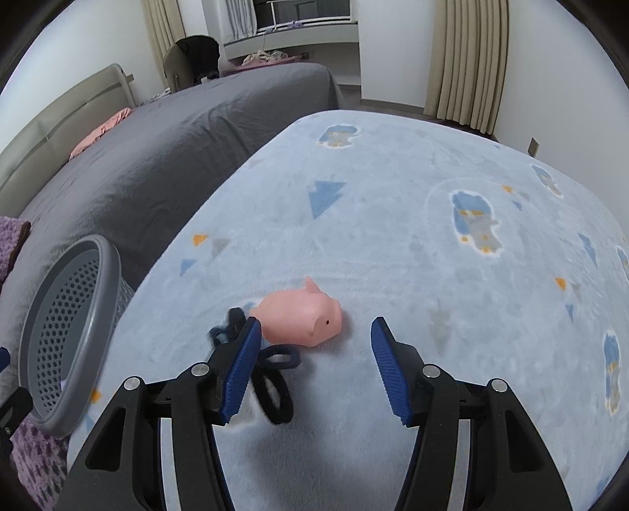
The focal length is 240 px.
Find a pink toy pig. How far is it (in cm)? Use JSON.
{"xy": [293, 316], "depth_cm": 12.4}
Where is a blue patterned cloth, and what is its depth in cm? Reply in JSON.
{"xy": [490, 263], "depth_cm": 15.8}
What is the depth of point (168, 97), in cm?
100.9
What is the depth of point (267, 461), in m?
0.10
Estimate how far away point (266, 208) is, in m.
0.21
